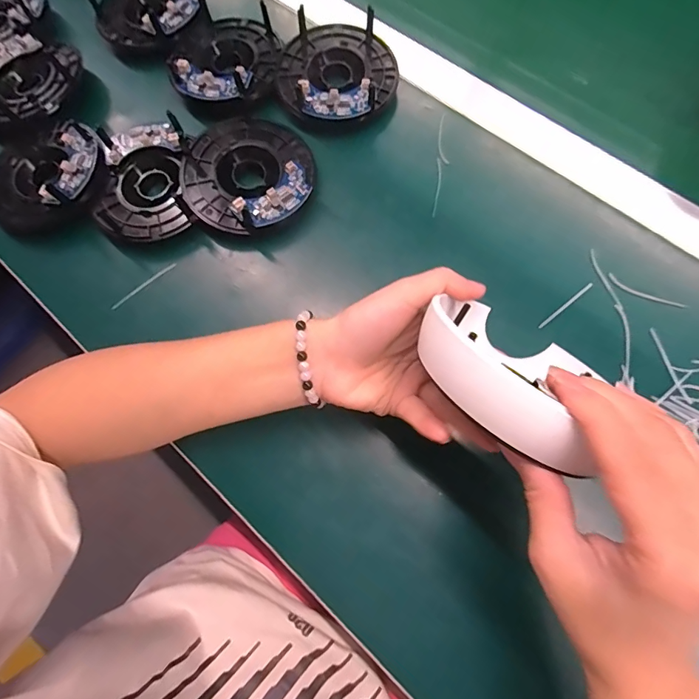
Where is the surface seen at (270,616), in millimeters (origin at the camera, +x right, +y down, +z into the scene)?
(-68, 228, 364)

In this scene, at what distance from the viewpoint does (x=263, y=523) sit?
0.271m

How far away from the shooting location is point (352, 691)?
0.343 metres

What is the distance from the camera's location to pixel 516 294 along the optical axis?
0.309 m

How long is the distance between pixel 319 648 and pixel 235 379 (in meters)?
0.255

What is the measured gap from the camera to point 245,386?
0.245 meters

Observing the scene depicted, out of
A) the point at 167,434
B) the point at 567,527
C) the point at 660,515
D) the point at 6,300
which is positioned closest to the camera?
the point at 660,515

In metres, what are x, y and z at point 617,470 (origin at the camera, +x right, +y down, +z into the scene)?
(0.092, 0.041, 0.145)

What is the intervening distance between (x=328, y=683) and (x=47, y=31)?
644mm

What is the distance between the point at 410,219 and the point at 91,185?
250mm

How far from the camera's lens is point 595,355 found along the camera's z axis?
29.1cm

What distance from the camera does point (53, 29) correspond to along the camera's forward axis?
417 mm

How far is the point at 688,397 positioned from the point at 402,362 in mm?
192

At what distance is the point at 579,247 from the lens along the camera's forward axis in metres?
0.317

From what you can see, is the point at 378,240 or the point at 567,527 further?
the point at 378,240

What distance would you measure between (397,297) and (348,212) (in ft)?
0.445

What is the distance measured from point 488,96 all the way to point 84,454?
487mm

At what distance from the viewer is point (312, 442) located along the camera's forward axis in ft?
0.929

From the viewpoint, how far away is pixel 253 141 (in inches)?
13.41

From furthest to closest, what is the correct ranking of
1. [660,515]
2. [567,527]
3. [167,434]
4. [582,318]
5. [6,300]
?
[6,300] → [582,318] → [167,434] → [567,527] → [660,515]

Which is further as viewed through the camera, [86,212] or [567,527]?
[86,212]

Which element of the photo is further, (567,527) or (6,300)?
(6,300)

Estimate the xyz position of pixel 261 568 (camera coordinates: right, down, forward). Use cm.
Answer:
(-8.5, 21.2, 41.2)
